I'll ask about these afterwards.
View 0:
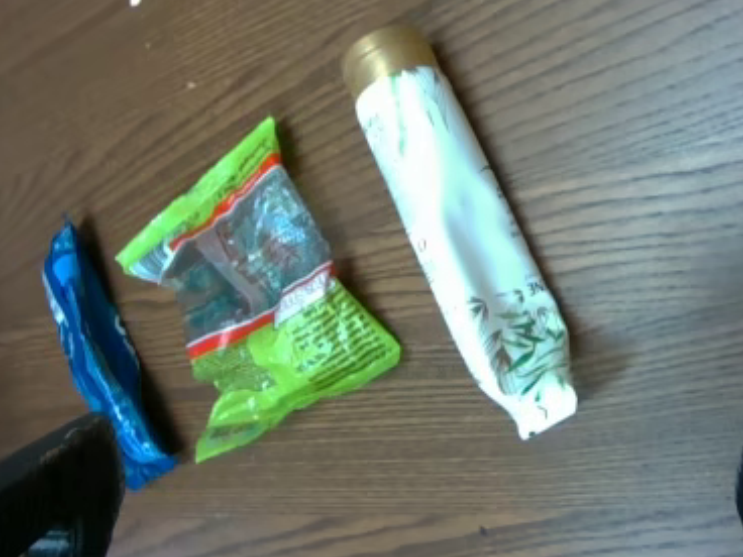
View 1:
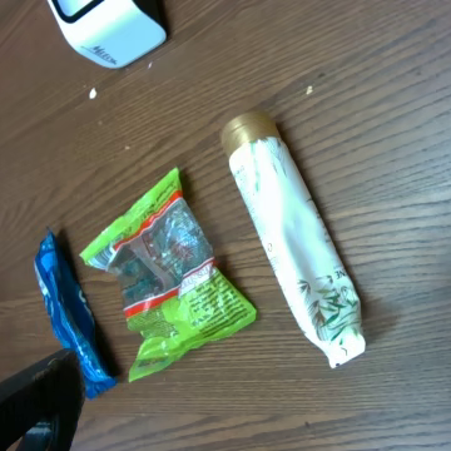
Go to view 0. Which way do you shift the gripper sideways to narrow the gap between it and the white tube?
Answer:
right
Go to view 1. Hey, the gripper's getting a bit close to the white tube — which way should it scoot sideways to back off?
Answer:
left
